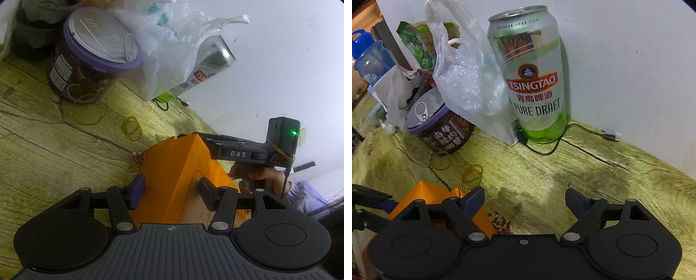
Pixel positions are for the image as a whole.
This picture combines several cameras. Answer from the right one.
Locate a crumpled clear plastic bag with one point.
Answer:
(468, 86)

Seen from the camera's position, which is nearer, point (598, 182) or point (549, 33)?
point (549, 33)

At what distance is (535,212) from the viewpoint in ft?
0.533

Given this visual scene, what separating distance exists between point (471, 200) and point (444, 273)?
72 millimetres

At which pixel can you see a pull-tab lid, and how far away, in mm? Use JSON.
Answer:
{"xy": [433, 103], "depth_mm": 186}

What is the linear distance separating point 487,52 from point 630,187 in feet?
0.698

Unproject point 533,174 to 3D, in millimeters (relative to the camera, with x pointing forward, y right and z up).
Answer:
(187, 10, -27)

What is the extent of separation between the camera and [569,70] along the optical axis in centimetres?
17.4

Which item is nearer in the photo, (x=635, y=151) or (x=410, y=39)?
(x=635, y=151)

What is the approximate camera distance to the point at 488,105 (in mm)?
166

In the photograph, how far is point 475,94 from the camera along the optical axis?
15.5cm

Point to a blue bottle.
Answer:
(369, 58)

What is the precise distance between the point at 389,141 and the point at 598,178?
0.464 metres

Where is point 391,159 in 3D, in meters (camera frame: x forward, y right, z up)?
(0.270, -0.303, -0.019)

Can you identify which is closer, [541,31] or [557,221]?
[541,31]

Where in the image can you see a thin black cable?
(558,142)

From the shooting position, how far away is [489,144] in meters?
0.224

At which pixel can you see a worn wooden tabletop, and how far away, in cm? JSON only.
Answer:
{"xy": [599, 172], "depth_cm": 16.9}

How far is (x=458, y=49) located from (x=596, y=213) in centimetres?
18.3

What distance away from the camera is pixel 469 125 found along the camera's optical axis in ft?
0.794

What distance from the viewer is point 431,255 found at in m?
0.039

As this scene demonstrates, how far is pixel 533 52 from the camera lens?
4.62 inches
